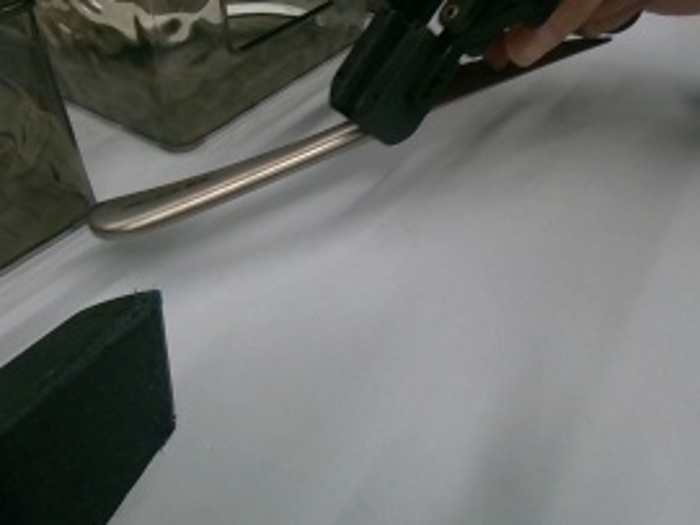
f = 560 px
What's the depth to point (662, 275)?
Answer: about 20.7cm
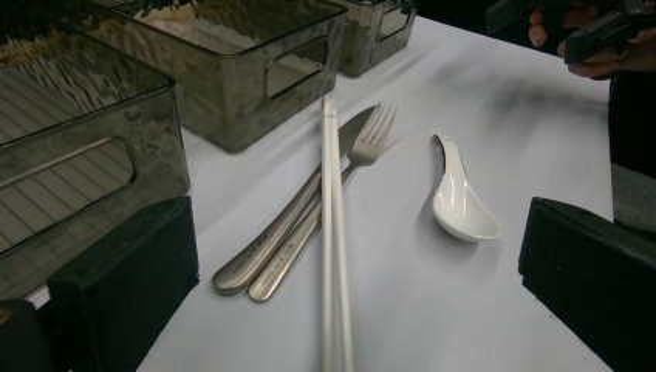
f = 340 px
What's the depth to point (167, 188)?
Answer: about 20.6cm
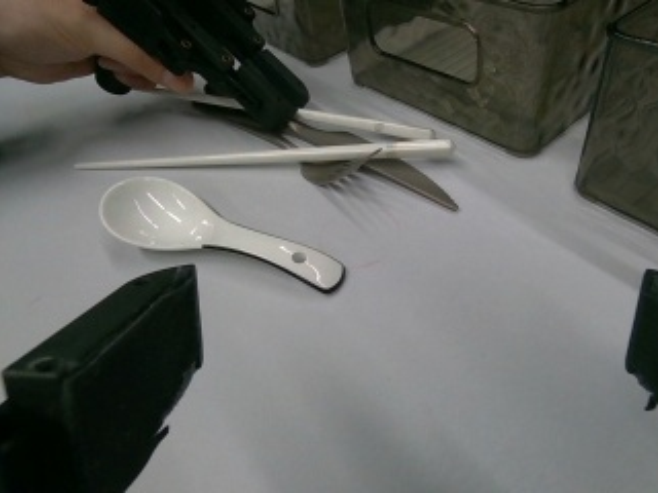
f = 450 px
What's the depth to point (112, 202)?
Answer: about 23.9cm
